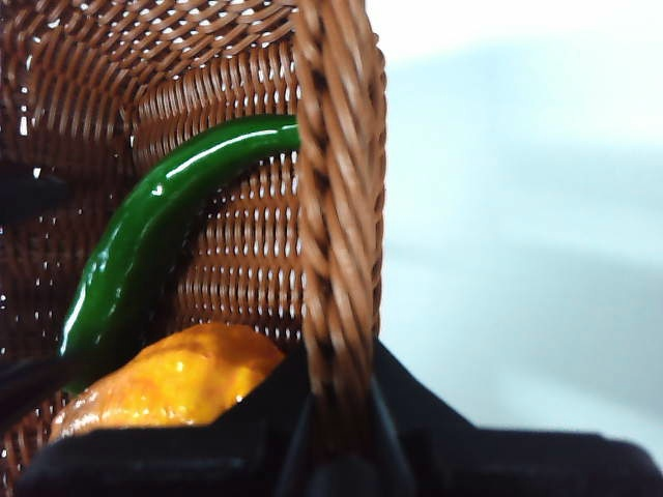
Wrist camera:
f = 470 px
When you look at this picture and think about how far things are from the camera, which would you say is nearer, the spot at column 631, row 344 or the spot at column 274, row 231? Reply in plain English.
Of the spot at column 631, row 344 and the spot at column 274, row 231, the lower depth value goes to the spot at column 274, row 231.
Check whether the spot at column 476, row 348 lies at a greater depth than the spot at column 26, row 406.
yes
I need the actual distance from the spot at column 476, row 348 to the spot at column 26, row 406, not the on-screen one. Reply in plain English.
Measured point to point, the spot at column 476, row 348 and the spot at column 26, row 406 are 213 millimeters apart.
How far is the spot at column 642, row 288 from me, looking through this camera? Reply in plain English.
The spot at column 642, row 288 lies at roughly 234 millimeters from the camera.
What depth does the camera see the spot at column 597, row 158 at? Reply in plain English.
The spot at column 597, row 158 sits 256 millimeters from the camera.
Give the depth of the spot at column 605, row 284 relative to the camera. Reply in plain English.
The depth of the spot at column 605, row 284 is 242 millimeters.
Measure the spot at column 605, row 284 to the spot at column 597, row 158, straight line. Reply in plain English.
The vector from the spot at column 605, row 284 to the spot at column 597, row 158 has a length of 69 millimeters.
